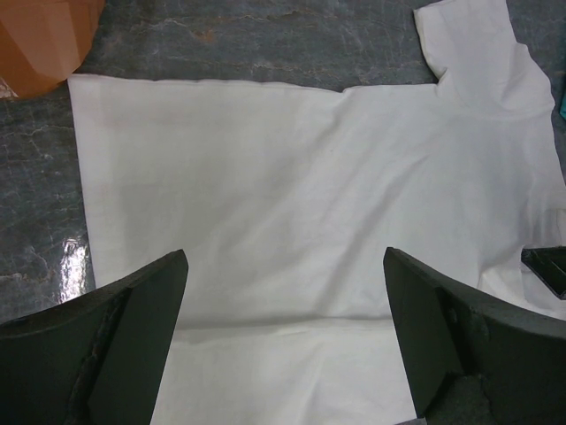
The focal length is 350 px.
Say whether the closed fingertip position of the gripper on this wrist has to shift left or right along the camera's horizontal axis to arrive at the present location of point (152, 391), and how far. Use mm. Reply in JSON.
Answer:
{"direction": "left", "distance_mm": 42}

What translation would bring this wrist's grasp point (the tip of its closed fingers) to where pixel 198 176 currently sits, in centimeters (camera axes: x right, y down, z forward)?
(-7.5, -5.0, 14.8)

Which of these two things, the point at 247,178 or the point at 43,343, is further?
the point at 247,178

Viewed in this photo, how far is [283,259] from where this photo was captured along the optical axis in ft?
1.07

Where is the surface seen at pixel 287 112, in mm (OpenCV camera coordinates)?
(0, -99, 336)

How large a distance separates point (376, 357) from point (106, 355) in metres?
0.33

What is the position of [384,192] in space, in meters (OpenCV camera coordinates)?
(0.105, -0.023, 0.378)

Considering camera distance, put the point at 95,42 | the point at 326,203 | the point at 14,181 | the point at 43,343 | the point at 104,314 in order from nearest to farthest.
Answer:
the point at 43,343 < the point at 104,314 < the point at 14,181 < the point at 95,42 < the point at 326,203

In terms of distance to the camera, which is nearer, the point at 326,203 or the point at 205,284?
the point at 205,284

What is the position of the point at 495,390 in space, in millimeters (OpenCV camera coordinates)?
(42, 36, 70)

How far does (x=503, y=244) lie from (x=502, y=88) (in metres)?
0.22

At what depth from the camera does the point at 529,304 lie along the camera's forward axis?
0.48 meters

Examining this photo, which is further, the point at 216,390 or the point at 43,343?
the point at 216,390

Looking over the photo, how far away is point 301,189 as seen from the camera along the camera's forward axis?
13.27 inches

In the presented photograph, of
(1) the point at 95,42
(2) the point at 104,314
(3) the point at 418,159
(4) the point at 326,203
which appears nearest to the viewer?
(2) the point at 104,314

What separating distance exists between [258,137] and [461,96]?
288 millimetres

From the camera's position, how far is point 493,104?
0.47 meters

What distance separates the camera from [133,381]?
0.10 meters

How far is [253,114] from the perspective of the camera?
32.1 centimetres

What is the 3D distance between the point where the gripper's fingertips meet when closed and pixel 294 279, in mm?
185

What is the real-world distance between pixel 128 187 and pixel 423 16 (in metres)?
0.39

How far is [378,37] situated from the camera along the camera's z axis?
0.39 meters

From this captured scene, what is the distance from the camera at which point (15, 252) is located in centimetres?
24.0

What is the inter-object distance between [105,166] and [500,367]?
0.28 meters

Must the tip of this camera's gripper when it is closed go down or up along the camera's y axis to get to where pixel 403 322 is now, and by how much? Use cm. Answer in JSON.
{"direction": "down", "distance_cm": 2.0}

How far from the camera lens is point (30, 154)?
0.25m

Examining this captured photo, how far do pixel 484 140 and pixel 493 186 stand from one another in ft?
0.21
